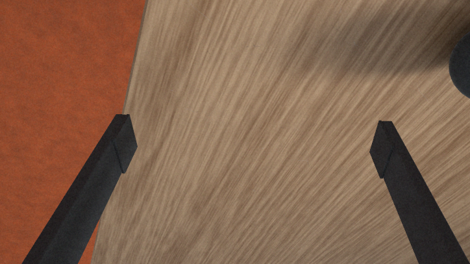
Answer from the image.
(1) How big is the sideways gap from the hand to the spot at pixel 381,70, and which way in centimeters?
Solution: right: 9.8 centimeters
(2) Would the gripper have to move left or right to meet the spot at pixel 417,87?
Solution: right
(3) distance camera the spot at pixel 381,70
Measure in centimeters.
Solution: 25.7 centimeters
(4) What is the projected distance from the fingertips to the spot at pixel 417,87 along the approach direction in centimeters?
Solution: 12.8 centimeters
